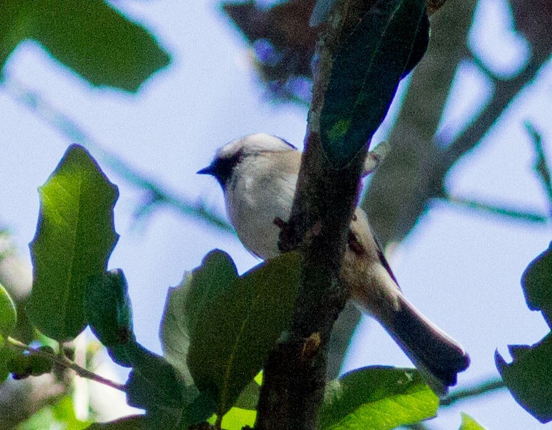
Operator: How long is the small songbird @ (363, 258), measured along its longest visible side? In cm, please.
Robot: 10.7 cm
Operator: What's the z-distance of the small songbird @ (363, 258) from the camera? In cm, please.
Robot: 40.0 cm
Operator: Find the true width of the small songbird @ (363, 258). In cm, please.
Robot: 3.5 cm
